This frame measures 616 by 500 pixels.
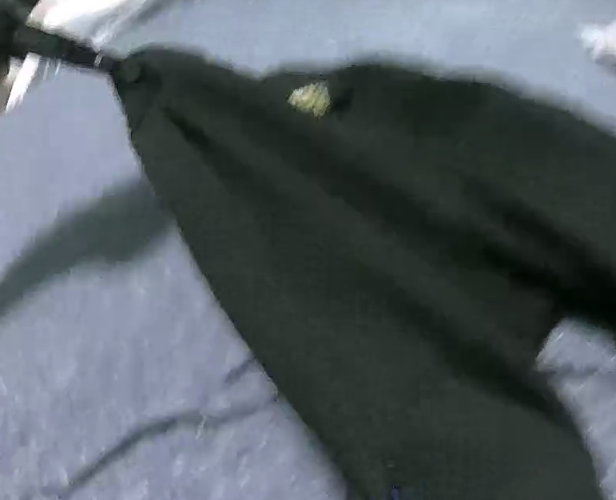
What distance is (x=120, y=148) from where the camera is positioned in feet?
1.930

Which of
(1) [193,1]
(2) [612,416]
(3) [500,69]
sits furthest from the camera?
(1) [193,1]

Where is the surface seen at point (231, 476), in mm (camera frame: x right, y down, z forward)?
(-47, 128, 263)

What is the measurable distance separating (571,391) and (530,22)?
596 millimetres

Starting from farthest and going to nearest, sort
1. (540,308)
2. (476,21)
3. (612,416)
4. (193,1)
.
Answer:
1. (193,1)
2. (476,21)
3. (540,308)
4. (612,416)

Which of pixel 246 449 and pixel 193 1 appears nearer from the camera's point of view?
pixel 246 449

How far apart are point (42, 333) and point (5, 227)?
0.258 meters

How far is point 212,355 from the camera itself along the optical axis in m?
0.329

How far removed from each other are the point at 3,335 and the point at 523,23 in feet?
2.457

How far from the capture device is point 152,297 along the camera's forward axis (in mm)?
384

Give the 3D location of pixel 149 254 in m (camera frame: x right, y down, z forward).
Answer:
(-0.138, -0.002, 0.422)

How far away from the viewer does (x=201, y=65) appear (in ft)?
1.109

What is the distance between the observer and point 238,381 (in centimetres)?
31.2

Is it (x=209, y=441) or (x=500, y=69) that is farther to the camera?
(x=500, y=69)

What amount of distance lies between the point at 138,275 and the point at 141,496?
7.73 inches

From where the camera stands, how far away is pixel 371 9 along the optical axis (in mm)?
755

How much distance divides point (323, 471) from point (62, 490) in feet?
0.592

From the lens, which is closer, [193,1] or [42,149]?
[42,149]

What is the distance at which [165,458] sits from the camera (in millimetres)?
279

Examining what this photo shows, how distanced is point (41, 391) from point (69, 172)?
1.126 feet

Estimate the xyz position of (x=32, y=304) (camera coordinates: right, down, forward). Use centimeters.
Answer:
(-26.6, 3.5, 42.6)

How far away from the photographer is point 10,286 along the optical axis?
1.513 feet

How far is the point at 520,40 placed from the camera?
583 millimetres
